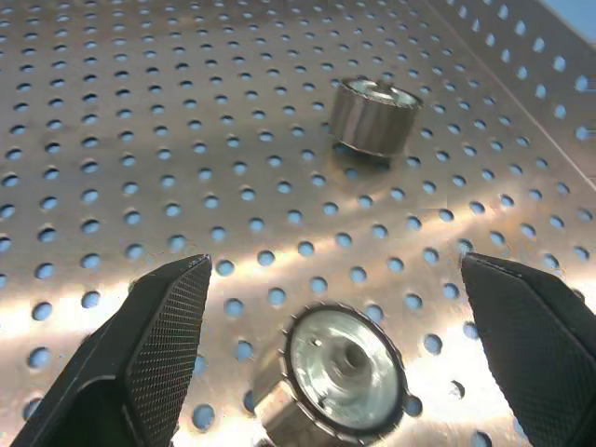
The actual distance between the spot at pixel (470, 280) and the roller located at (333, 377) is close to 5.1 cm.
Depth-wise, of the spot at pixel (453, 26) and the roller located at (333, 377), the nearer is the roller located at (333, 377).
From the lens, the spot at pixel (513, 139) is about 23.4 cm away.
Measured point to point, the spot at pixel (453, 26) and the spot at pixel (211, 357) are 30.8 cm apart.
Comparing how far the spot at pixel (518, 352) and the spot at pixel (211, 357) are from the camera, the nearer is the spot at pixel (518, 352).
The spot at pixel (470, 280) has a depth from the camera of 10.1 cm.
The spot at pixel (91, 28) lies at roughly 25.8 cm from the camera.
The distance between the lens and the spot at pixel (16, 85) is 22.2 cm.
